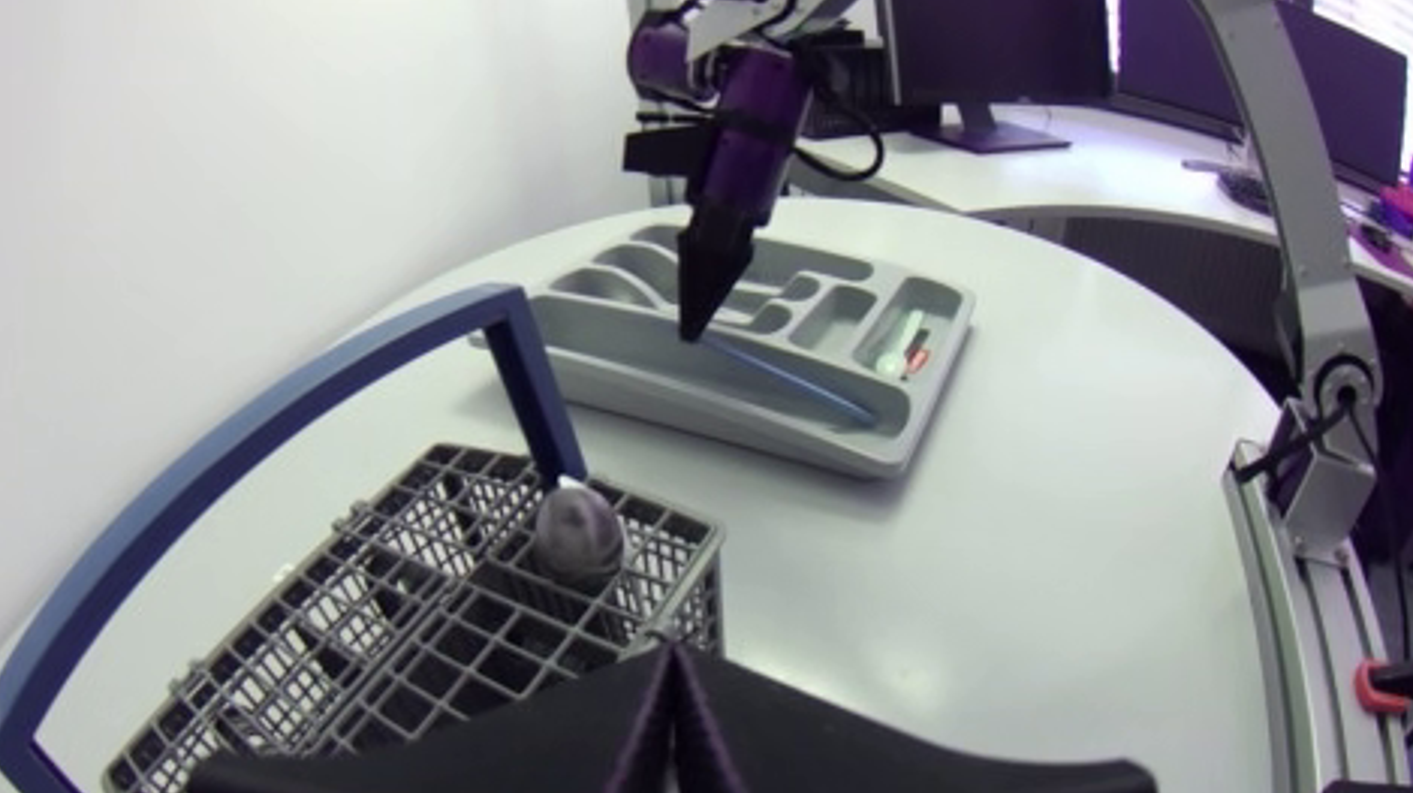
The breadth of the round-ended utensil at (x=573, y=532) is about 3.4 cm.
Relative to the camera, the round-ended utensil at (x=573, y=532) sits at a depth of 22.4 cm.
